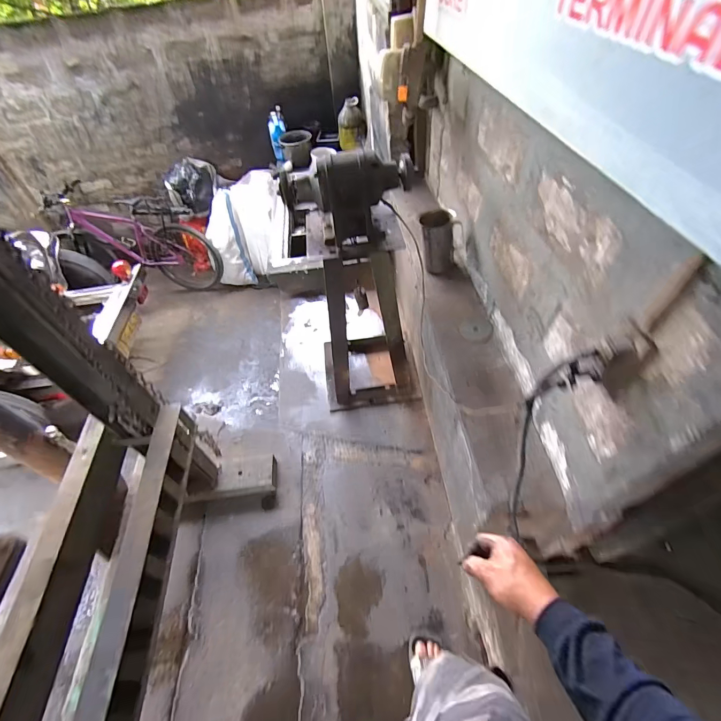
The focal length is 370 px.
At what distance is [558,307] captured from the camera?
80.1 cm

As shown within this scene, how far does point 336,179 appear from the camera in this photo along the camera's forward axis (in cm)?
105.0

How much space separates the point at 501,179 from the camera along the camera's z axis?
101.0 centimetres

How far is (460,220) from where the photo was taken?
4.409ft

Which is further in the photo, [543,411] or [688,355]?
[543,411]

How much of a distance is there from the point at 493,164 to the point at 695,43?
0.674 m

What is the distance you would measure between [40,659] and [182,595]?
508 mm

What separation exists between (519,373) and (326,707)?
3.616 ft

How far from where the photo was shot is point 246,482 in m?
1.451

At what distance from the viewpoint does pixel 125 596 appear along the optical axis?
796 millimetres

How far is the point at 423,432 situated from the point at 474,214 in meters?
0.881

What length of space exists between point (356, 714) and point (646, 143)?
4.737 ft

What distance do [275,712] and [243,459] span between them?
788mm

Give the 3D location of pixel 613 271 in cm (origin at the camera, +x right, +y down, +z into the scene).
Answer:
(42.1, -14.8, 61.8)

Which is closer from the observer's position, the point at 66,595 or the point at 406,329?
the point at 66,595

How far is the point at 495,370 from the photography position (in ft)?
3.535

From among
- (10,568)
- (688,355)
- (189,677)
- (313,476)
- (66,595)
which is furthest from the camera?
(313,476)

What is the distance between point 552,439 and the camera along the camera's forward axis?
0.895 metres

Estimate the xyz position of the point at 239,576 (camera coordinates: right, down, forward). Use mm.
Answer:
(-421, 756, 1297)

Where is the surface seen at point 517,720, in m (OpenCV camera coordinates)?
(0.207, 0.475, 0.490)

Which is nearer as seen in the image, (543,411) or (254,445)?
(543,411)

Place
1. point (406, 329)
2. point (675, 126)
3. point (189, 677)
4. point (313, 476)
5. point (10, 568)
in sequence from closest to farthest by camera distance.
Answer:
point (675, 126) < point (10, 568) < point (189, 677) < point (313, 476) < point (406, 329)

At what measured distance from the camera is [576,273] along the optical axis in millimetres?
722
